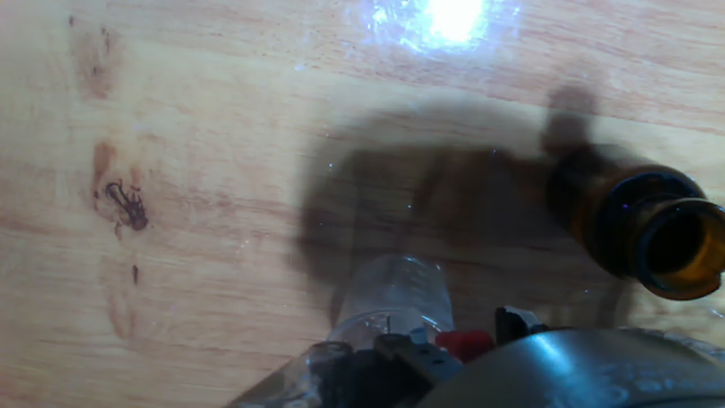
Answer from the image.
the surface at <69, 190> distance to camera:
324 mm
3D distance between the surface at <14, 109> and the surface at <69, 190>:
58 mm
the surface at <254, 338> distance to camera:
343 mm
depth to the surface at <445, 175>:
305 mm
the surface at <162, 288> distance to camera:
338 mm
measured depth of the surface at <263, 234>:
323 mm
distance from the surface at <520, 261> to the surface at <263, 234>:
161 mm
